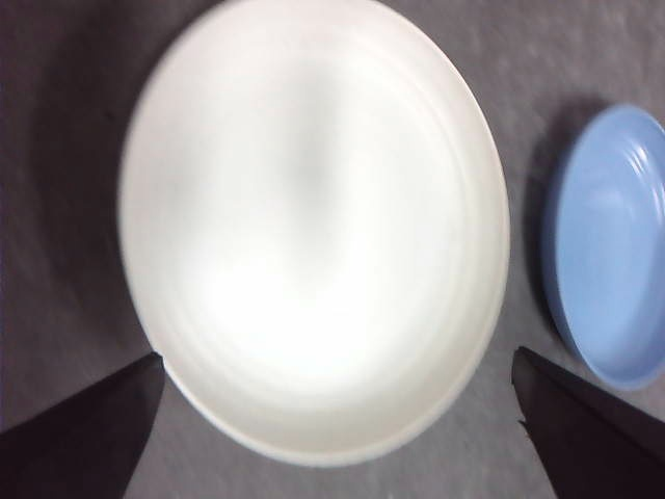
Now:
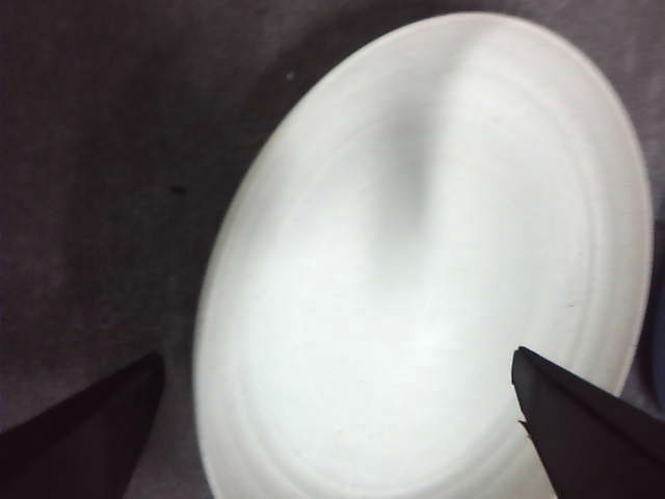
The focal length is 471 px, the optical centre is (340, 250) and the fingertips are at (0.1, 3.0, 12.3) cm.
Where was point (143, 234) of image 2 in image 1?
[85, 148]
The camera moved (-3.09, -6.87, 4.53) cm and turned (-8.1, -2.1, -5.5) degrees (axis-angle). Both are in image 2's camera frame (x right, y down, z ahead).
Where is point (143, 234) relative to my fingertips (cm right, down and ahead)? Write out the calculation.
In image 1: (85, 148)
Lens distortion: small
Without the rotation = (85, 148) rotated by (8.1, 2.1, 5.5) degrees = (110, 54)
Parallax in y = 54 - 234 = -180 px
Pixels from centre = 54 - 250 = -196 px
Depth = (focal length * move down - pixels from centre * move ahead) / parallax = (471 * (-6.87) - (-196) * 4.53) / (-180) = (-3235.77 - (-887.88)) / (-180) = -2347.89 / (-180) = 13.0 cm
Right of the camera = (x - centre x) * depth / focal length = (143 - 340) * 13.0 / 471 = -5.4 cm
Down from the camera = (y - centre y) * depth / focal length = (234 - 250) * 13.0 / 471 = -0.4 cm
Offset = (right, down, depth) - fingertips = (-5.4, -0.4, 13.0) - (0.1, 3.0, 12.3) = (-5.5, -3.4, 0.7) cm
Would closing now pinch that exact spot? no
